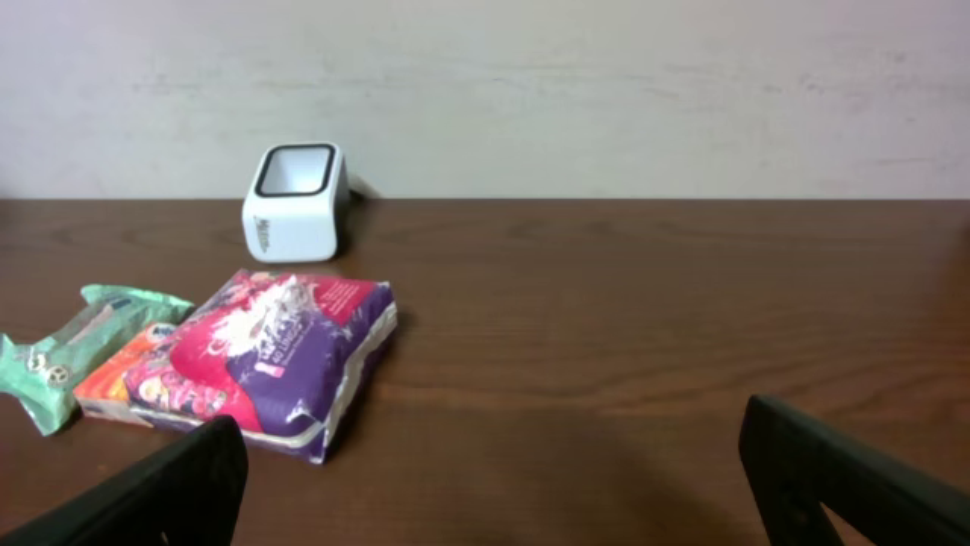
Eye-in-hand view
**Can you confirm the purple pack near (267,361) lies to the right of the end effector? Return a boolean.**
false

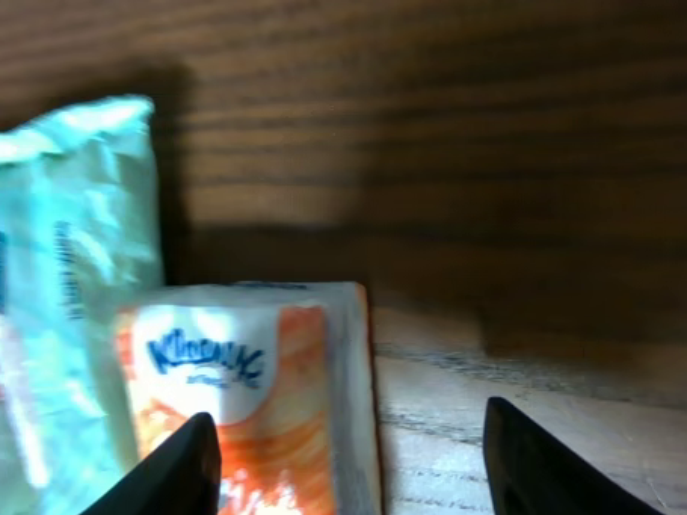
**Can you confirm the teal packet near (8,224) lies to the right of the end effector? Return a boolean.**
false

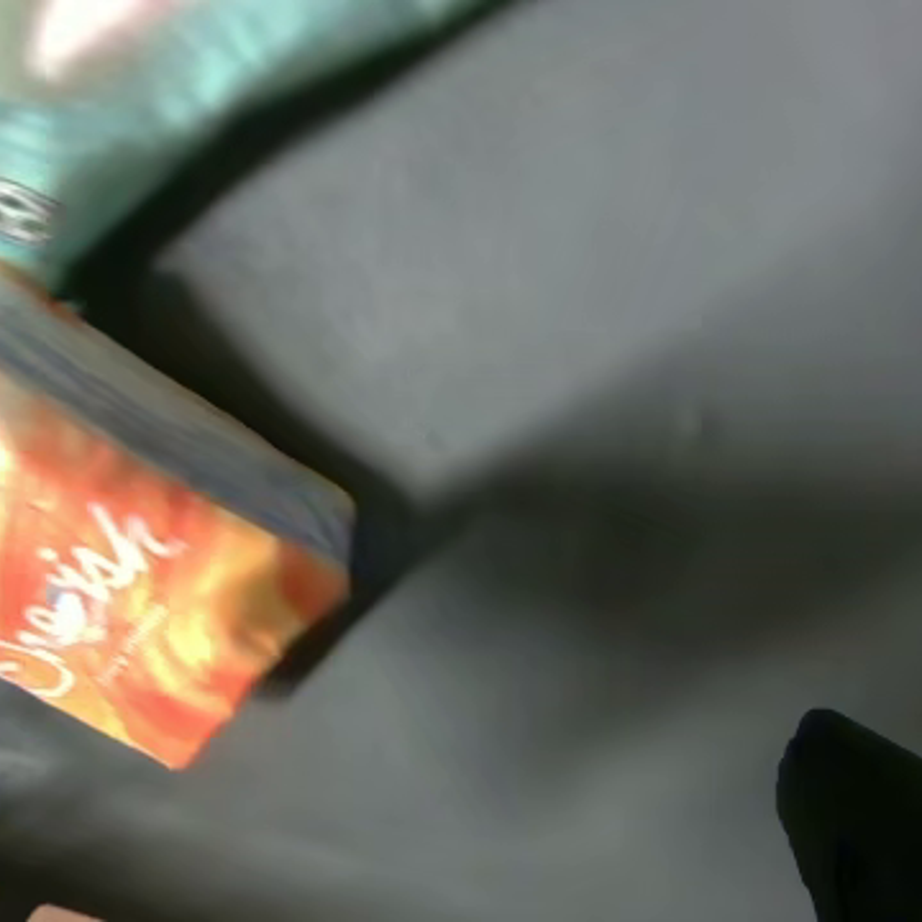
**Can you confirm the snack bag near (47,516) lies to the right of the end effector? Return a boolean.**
false

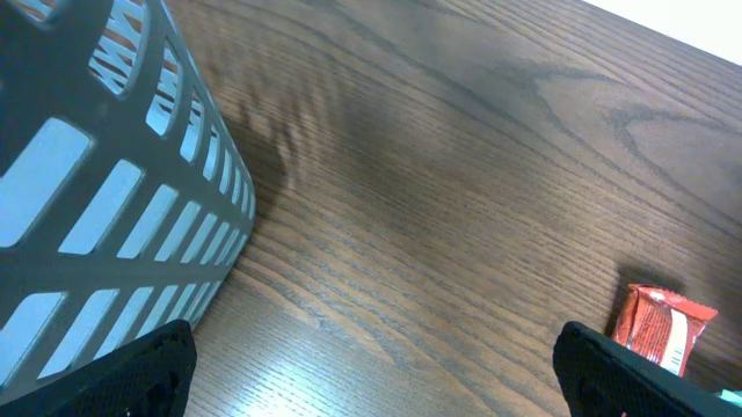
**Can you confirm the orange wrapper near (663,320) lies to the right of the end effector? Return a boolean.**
true

